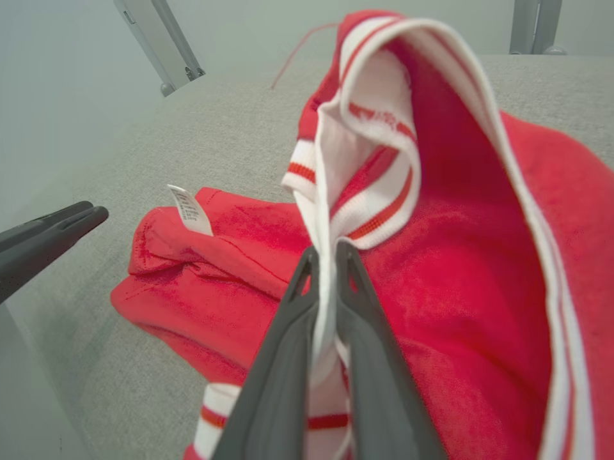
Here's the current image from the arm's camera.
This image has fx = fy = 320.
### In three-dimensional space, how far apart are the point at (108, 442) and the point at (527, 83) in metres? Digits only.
0.399

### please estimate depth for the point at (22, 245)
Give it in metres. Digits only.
0.186

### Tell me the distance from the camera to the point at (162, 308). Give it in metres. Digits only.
0.207

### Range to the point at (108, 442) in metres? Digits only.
0.186

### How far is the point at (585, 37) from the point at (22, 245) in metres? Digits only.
0.779

